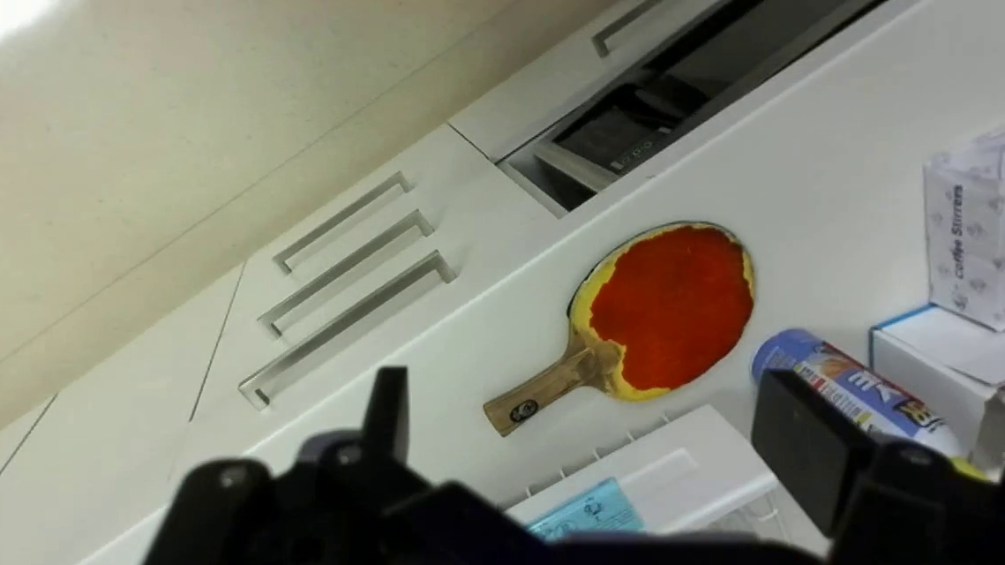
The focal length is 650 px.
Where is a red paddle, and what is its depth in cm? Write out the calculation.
Location: (675, 299)
Edges: (488, 417), (748, 256)
Apparent size = sqrt((748 - 488)^2 + (417 - 256)^2) = 306 px
Real size: about 25.4 cm
Distance = focal length * real size / apparent size = 650 * 25.4 / 306 = 54.0 cm
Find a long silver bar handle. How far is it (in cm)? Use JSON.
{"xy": [340, 334], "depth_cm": 63.0}
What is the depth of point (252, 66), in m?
1.28
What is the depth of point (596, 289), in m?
0.52
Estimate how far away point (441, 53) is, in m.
1.34
